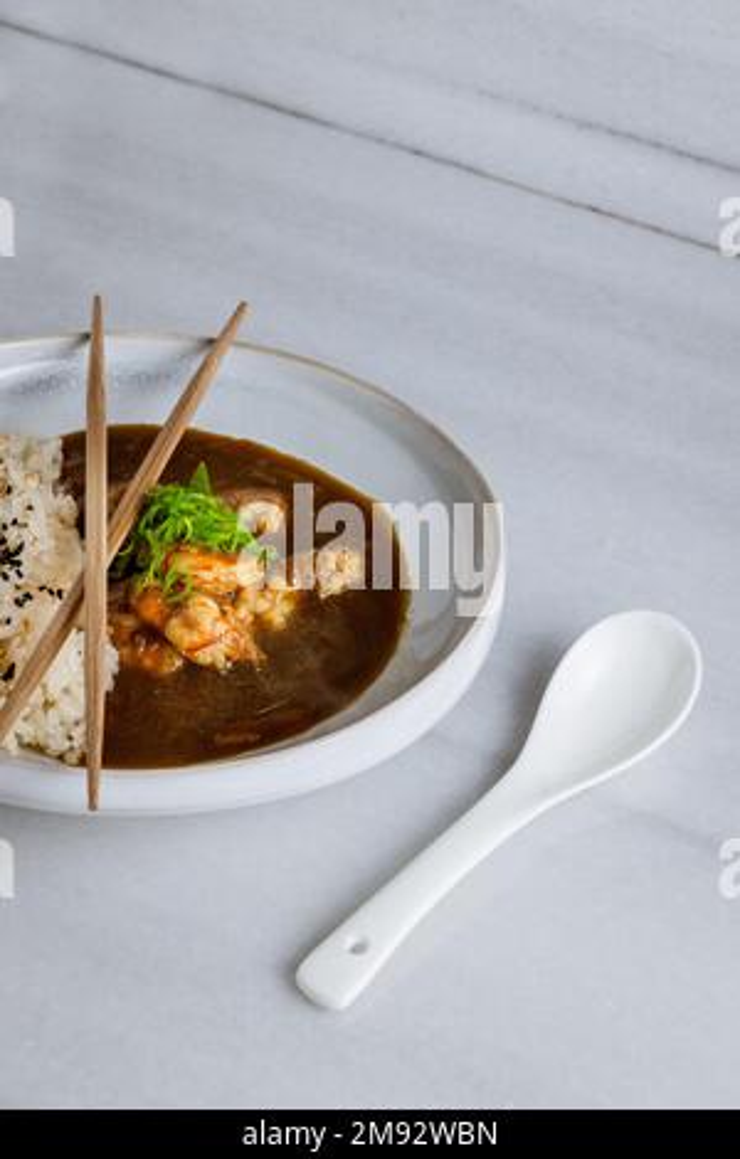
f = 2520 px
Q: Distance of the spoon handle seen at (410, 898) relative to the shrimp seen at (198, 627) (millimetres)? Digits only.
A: 109
